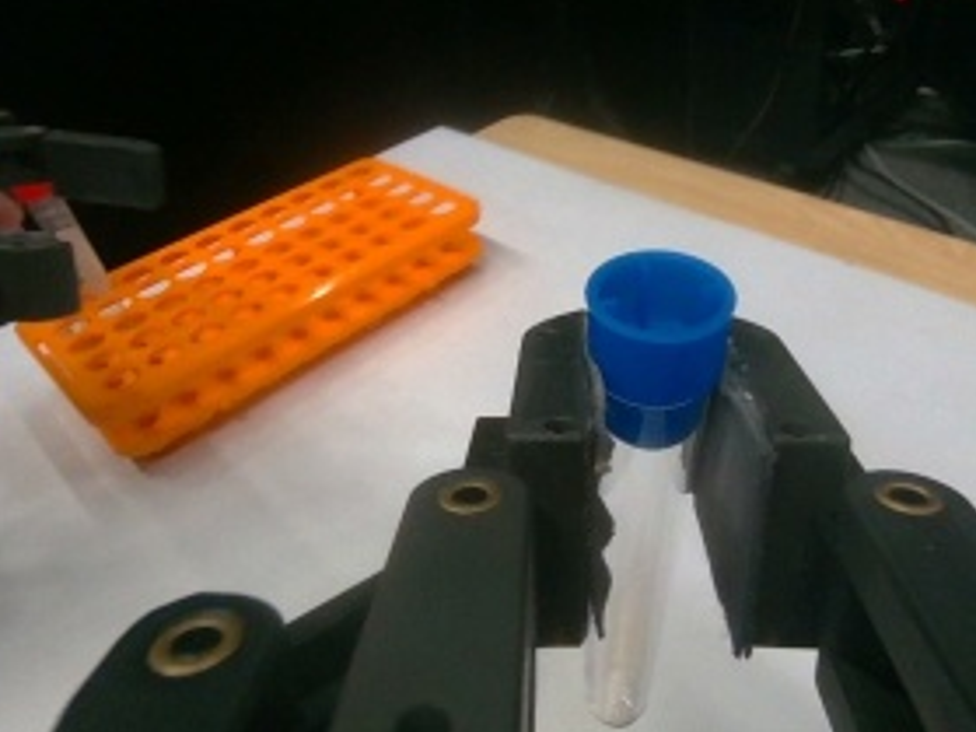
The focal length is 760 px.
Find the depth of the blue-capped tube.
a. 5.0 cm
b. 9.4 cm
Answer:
b.
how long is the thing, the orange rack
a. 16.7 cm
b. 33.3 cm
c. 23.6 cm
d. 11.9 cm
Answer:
c.
